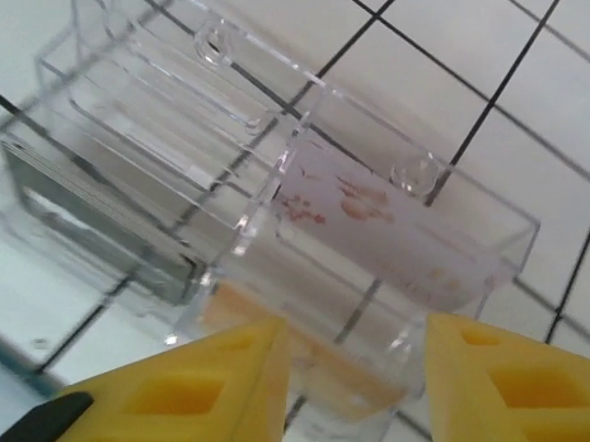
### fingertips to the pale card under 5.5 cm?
no

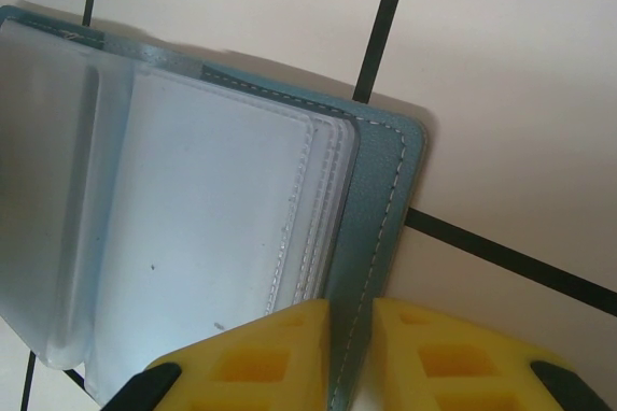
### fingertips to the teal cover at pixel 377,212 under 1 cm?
no

